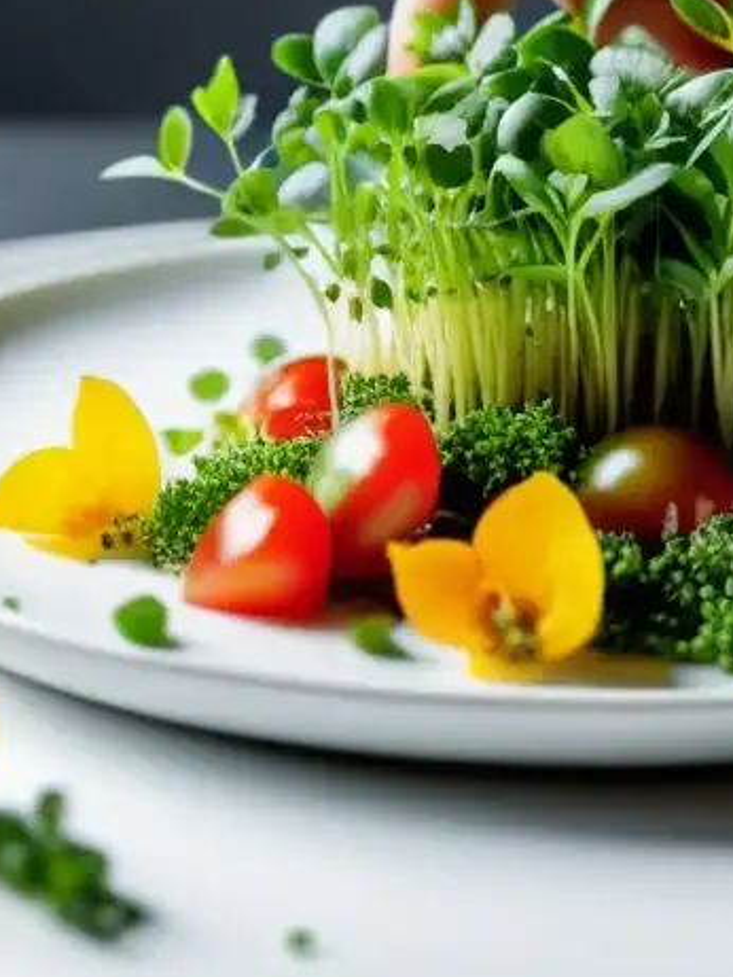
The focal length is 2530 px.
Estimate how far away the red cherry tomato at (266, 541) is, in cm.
33.9
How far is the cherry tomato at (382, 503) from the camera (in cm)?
35.5
